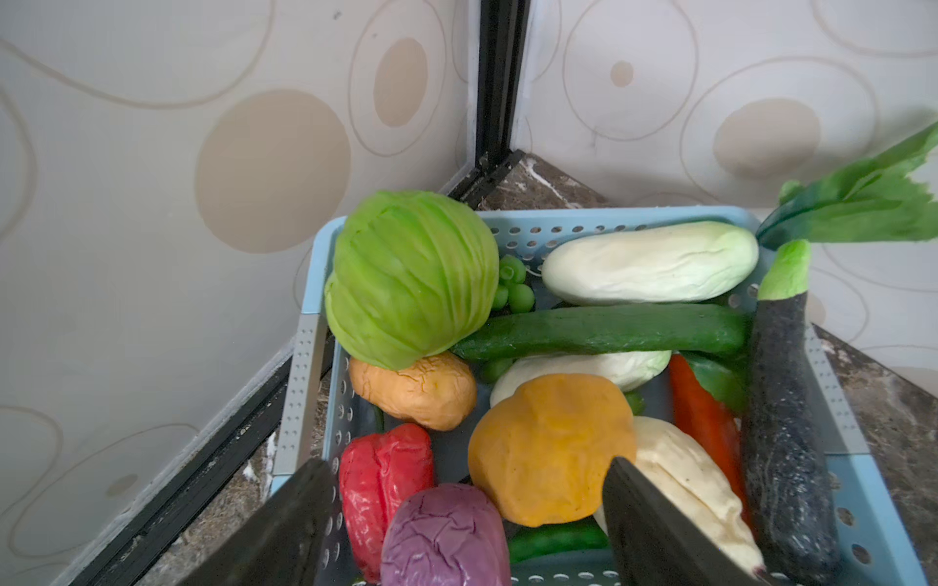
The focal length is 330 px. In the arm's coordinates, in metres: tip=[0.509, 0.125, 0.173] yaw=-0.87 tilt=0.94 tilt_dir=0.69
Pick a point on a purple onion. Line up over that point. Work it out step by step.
Purple onion: pixel (443, 533)
Going straight down, the gripper lands at: (458, 478)
Gap right in the image: about -0.006 m
Gap up in the image: about -0.018 m
Image right, in the arm's axes = (cos(yaw), sin(yaw)) = (cos(-0.87), sin(-0.87)) = (0.645, -0.764)
Image up, in the arm's axes = (-sin(yaw), cos(yaw)) = (0.764, 0.645)
Move = gap right * image right + gap up * image up = -0.006 * (0.645, -0.764) + (-0.018) * (0.764, 0.645) = (-0.018, -0.007) m
New position = tip + move = (0.509, 0.125) + (-0.018, -0.007) = (0.491, 0.118) m
Distance to move = sqrt((-0.018)^2 + (-0.007)^2) = 0.019 m
Lined up before the move (within 0.02 m)? 0.019 < 0.02, so yes
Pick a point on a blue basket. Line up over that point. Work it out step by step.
Blue basket: pixel (558, 216)
Going straight down, the gripper lands at: (458, 478)
Gap right in the image: about 0.066 m
Gap up in the image: about 0.145 m
Image right, in the arm's axes = (cos(yaw), sin(yaw)) = (cos(-0.87), sin(-0.87)) = (0.645, -0.764)
Image up, in the arm's axes = (-sin(yaw), cos(yaw)) = (0.764, 0.645)
Move = gap right * image right + gap up * image up = 0.066 * (0.645, -0.764) + 0.145 * (0.764, 0.645) = (0.153, 0.043) m
New position = tip + move = (0.509, 0.125) + (0.153, 0.043) = (0.662, 0.168) m
Distance to move = sqrt(0.153^2 + 0.043^2) = 0.159 m
Lined up before the move (within 0.02 m)? 0.159 >= 0.02, so no
